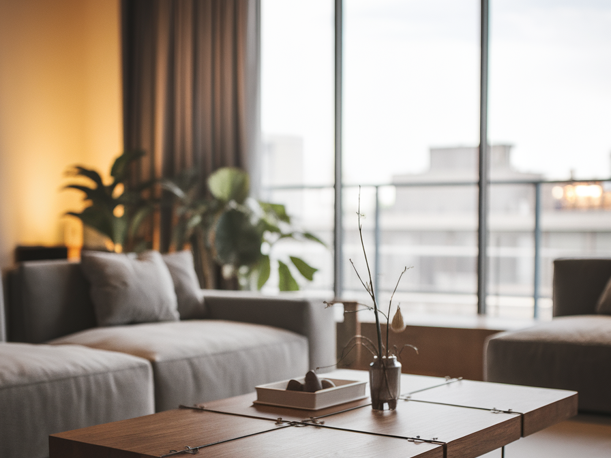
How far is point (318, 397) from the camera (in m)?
2.41
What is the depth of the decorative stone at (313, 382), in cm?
239.6
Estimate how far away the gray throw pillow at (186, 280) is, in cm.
418.4
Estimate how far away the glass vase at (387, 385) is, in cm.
235.9
